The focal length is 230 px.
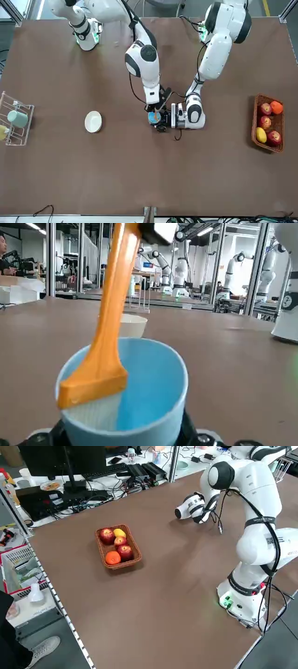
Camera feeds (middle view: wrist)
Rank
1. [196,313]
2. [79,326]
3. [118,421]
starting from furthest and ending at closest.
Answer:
[196,313] → [79,326] → [118,421]

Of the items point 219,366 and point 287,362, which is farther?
point 287,362

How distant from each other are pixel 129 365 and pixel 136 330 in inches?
14.88

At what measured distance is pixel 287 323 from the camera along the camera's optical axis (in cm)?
70.3

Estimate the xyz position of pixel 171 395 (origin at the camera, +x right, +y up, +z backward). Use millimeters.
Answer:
(13, -36, -133)

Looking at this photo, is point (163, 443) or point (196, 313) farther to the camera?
point (196, 313)

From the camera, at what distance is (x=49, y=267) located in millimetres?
1241

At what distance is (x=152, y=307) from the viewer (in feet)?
4.242

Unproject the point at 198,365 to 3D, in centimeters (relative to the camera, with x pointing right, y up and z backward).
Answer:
(8.8, -5.5, -40.7)

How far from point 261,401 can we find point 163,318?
2.137ft

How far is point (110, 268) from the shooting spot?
0.097 meters

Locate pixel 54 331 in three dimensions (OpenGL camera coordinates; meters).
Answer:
(-0.227, 0.007, -0.537)

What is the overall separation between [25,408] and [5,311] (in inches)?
24.85

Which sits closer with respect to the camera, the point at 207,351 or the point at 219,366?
the point at 219,366

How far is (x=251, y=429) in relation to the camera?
0.751 feet

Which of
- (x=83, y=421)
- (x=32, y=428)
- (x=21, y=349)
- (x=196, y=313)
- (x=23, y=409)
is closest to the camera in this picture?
(x=83, y=421)

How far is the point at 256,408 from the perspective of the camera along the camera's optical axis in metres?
0.274

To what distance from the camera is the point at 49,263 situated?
1237mm

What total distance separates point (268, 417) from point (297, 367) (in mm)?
254

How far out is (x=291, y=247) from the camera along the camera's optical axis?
2.277 feet

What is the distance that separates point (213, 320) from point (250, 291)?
557 millimetres

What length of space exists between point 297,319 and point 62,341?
652 millimetres

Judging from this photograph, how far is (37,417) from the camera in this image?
0.681ft
